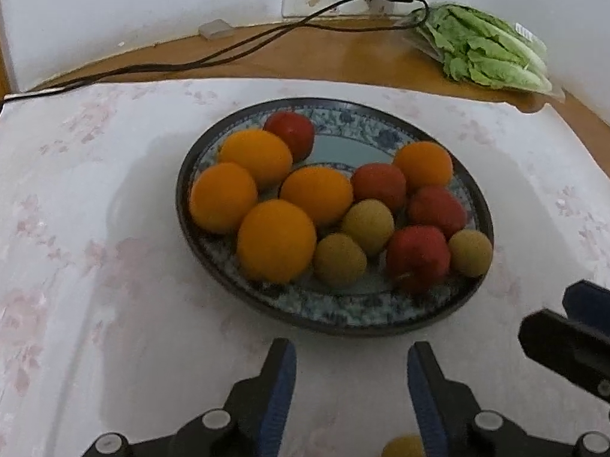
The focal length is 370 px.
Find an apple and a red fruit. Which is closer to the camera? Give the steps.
Apple: pixel (435, 207), depth ~ 17.8 cm
Red fruit: pixel (418, 256), depth ~ 15.7 cm
Comparison: 15.7 < 17.8
Answer: red fruit
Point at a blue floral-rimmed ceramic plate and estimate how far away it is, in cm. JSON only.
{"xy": [355, 134], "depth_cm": 24.3}
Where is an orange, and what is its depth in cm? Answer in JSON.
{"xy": [225, 191], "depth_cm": 15.0}
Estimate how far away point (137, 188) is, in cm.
18.5
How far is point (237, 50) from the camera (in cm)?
32.3
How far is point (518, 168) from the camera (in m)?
0.283
